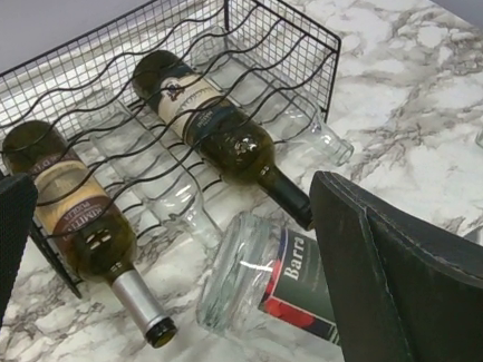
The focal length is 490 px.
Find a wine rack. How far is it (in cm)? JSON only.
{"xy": [228, 27], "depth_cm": 76.2}
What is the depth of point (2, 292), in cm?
12.4
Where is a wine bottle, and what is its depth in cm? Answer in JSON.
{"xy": [202, 115], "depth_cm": 54.7}
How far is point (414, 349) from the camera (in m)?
0.082
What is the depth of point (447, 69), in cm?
68.6
